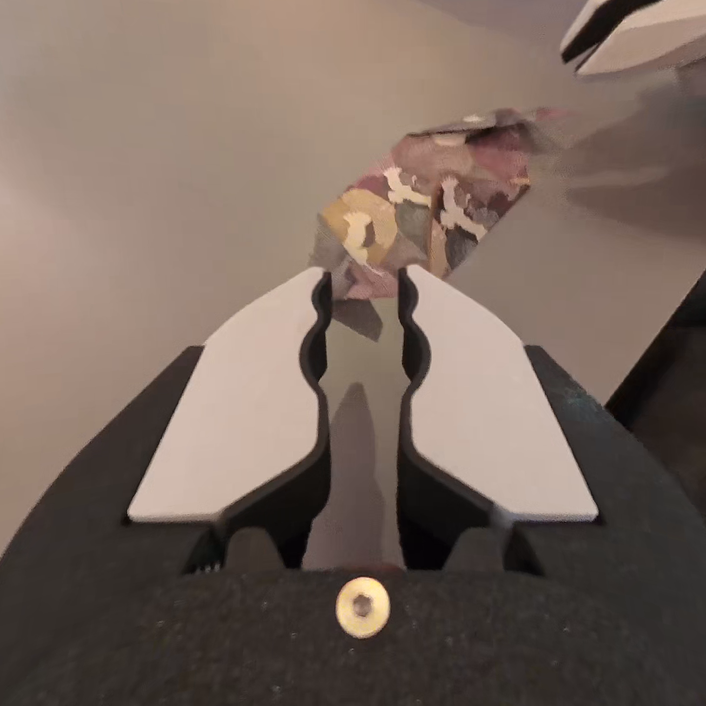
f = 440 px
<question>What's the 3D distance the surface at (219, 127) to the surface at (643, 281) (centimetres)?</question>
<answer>About 23.3 cm, straight-line.</answer>
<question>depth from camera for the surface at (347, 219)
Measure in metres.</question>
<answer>The camera is 0.209 m from the surface at (347, 219).</answer>
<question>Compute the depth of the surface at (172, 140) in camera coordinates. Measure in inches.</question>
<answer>Maybe 9.5 in.</answer>
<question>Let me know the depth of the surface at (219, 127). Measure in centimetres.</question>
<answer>Estimated at 24.0 cm.</answer>
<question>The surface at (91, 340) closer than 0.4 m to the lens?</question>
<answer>yes</answer>
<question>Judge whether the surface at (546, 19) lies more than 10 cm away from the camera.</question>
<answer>yes</answer>
